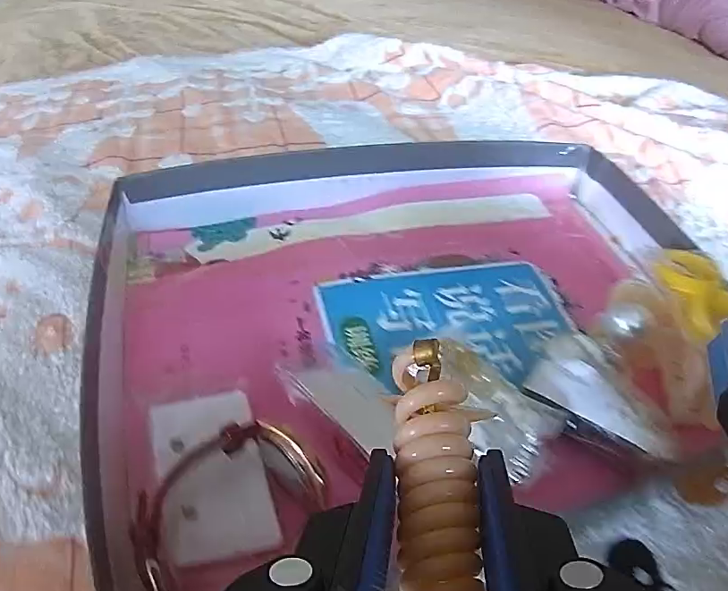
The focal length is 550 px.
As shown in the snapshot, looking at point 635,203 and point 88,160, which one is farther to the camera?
point 88,160

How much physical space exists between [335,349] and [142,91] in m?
0.358

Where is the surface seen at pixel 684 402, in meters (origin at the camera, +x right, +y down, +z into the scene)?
(0.143, 0.047, 0.214)

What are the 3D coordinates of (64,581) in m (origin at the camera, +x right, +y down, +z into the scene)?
(-0.110, 0.097, 0.155)

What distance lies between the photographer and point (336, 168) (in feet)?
1.026

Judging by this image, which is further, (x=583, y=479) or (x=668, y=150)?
(x=668, y=150)

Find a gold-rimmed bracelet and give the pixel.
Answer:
(254, 473)

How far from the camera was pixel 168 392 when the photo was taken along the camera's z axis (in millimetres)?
217

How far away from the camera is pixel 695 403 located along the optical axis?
0.692 ft

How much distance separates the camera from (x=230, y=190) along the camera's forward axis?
0.982 feet

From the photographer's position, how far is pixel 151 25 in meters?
0.648

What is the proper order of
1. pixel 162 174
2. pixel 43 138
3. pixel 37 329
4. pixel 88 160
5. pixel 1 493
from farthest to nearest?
pixel 43 138, pixel 88 160, pixel 162 174, pixel 37 329, pixel 1 493

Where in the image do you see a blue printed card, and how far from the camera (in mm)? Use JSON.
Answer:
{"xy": [443, 323], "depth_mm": 254}

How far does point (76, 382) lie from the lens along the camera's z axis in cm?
22.3

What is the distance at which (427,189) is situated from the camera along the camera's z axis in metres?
0.331

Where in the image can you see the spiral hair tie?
[438,544]

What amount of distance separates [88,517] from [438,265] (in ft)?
0.682

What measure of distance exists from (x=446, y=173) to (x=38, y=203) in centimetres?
26.7

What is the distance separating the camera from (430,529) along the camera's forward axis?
0.105 meters

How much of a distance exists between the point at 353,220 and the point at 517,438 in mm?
166
